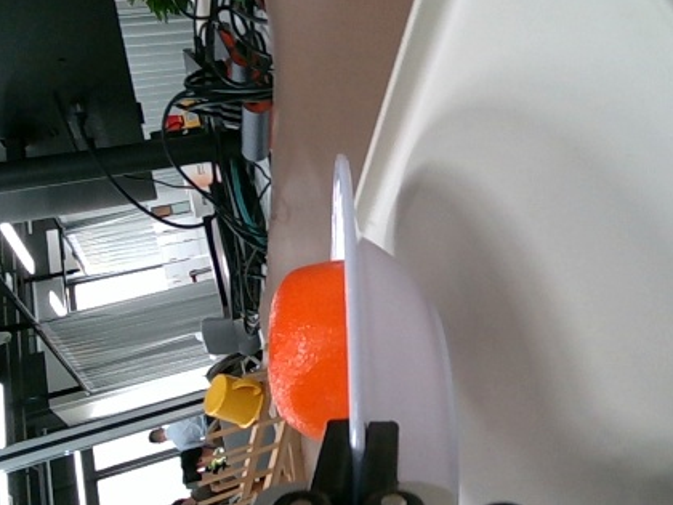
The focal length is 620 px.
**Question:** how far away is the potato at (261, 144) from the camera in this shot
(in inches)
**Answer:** I don't see a potato.

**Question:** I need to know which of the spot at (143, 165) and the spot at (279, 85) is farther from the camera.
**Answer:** Of the spot at (143, 165) and the spot at (279, 85), the one sitting further away is the spot at (143, 165).

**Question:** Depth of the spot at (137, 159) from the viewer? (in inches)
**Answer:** The spot at (137, 159) is at a depth of 34.6 inches.

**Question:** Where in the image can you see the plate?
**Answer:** (401, 339)

